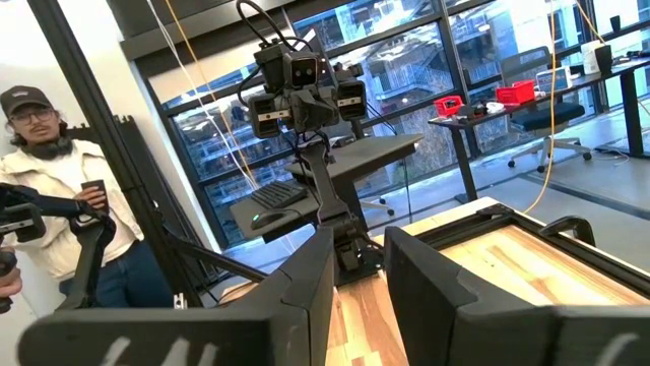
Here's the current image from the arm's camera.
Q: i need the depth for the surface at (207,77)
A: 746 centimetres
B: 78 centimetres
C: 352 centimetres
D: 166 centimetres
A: C
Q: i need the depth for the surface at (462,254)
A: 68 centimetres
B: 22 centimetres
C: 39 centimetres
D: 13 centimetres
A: A
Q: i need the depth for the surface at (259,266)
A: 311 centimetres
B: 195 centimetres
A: A
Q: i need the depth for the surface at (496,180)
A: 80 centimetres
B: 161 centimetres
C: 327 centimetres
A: C
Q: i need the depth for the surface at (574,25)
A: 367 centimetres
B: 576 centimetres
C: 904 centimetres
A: A
